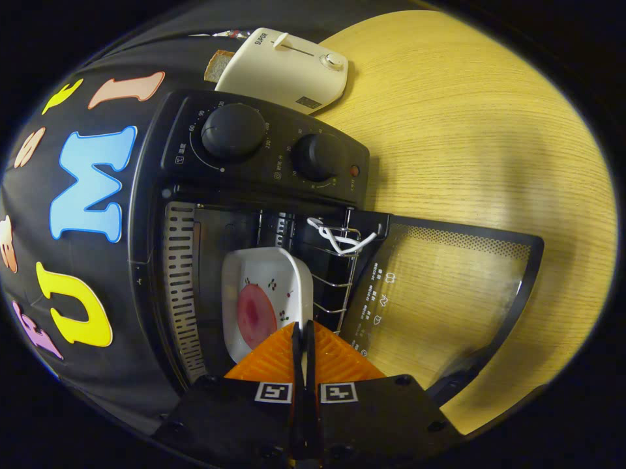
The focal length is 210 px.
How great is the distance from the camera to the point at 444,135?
131 mm

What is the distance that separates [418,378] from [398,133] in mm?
259

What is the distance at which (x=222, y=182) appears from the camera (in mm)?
103

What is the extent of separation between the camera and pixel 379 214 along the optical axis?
0.14 metres

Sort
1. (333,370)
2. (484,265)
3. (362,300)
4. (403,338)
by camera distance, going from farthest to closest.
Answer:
(362,300) → (403,338) → (484,265) → (333,370)

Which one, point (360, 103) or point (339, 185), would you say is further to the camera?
point (360, 103)

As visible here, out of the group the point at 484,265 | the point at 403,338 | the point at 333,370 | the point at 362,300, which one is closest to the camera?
the point at 333,370

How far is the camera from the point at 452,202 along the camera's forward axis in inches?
5.12

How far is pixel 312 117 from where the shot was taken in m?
0.13

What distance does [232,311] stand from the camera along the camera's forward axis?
0.686ft

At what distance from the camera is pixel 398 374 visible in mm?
136

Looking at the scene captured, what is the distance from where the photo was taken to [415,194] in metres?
0.15

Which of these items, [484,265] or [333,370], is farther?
[484,265]

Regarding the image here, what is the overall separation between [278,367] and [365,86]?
12.50 inches

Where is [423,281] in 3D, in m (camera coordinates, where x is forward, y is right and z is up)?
(0.141, 0.085, -0.040)

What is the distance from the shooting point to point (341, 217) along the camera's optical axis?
0.16 m

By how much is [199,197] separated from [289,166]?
0.06m

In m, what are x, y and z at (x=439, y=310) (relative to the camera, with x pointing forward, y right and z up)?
(0.127, 0.096, -0.065)

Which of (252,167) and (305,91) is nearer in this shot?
(252,167)

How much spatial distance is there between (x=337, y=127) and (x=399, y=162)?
0.10 meters

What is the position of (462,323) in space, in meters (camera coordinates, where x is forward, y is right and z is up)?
(0.110, 0.111, -0.074)

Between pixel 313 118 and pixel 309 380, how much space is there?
0.595ft

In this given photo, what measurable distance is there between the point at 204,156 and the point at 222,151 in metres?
0.01
